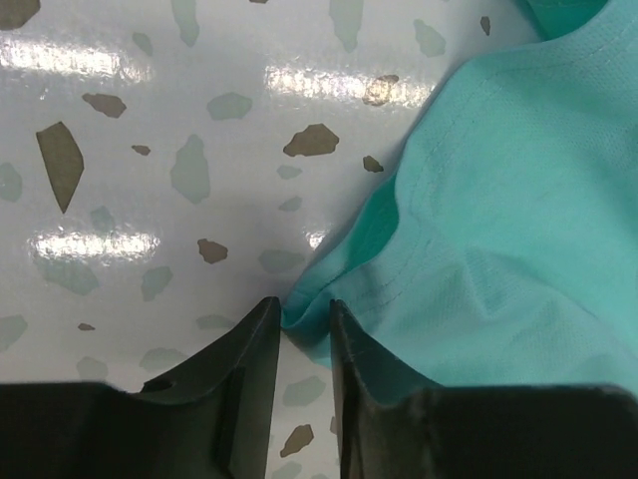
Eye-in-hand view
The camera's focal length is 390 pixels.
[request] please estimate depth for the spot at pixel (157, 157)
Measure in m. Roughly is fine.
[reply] Close to 0.12 m.
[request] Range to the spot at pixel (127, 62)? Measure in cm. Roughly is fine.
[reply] Its depth is about 11 cm.
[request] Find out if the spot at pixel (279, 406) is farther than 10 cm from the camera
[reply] Yes
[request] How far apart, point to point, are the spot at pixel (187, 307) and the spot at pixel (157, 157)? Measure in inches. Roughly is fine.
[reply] About 2 in, straight-line.
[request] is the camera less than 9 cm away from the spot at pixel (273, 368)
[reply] No
